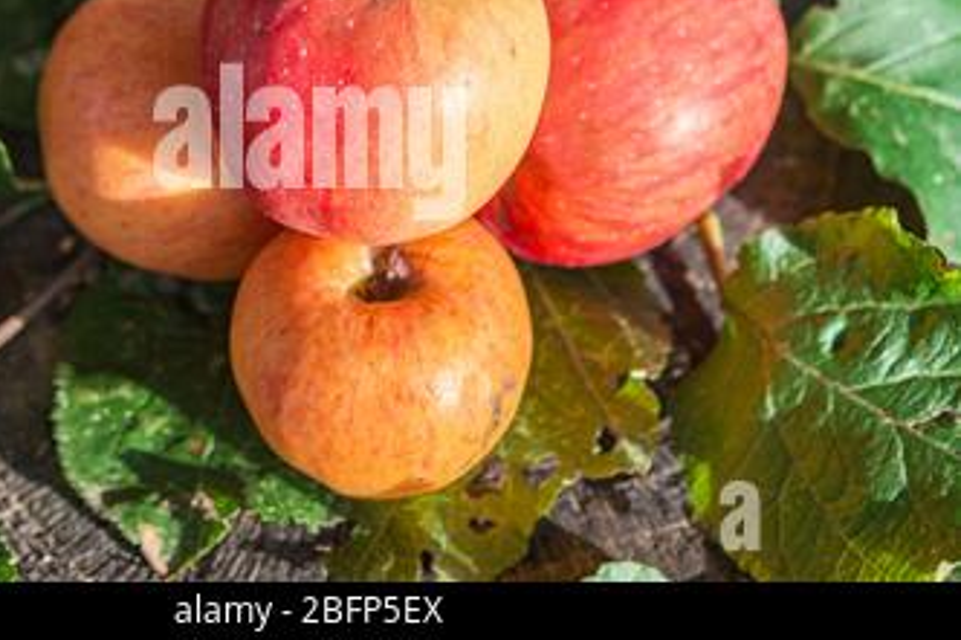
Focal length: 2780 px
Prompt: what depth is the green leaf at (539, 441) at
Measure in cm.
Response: 61.0 cm

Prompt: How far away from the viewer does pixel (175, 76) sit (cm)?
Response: 59.4 cm

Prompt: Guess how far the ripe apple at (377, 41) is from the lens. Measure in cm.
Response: 54.2 cm

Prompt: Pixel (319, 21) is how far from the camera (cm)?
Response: 54.5 cm

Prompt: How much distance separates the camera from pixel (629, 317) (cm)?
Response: 62.4 cm

